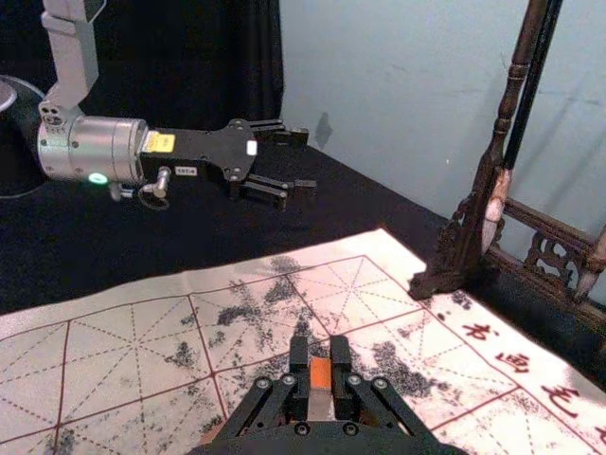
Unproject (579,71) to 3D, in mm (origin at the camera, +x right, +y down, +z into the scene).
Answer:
(259, -145, 343)

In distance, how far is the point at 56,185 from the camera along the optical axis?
1.926 ft

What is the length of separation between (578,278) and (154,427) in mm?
300

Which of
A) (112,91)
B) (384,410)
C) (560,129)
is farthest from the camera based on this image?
(112,91)

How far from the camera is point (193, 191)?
22.79 inches

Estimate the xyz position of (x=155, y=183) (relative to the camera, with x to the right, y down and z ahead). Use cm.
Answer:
(-12.6, -3.9, 32.4)

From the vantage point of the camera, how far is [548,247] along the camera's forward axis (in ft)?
0.905

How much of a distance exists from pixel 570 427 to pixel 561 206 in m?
0.225

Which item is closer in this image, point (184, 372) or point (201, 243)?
point (184, 372)

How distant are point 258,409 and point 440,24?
1.680 ft

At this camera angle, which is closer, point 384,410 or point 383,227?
point 384,410

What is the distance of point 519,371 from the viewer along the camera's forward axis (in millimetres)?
278

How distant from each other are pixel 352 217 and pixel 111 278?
0.303m

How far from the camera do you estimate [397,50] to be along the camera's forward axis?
0.548 m

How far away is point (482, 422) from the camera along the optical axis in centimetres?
24.0

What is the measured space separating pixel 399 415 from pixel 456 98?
0.450 m

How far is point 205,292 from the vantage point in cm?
35.8

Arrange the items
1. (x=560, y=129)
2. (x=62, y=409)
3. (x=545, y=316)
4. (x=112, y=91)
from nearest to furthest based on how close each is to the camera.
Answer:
(x=62, y=409)
(x=545, y=316)
(x=560, y=129)
(x=112, y=91)

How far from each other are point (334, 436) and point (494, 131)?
0.285 meters

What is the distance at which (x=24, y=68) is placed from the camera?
70.2cm

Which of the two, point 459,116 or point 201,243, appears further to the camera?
point 459,116

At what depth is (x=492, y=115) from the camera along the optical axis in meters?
0.429

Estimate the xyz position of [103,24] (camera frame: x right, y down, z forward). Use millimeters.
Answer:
(-381, -394, 715)
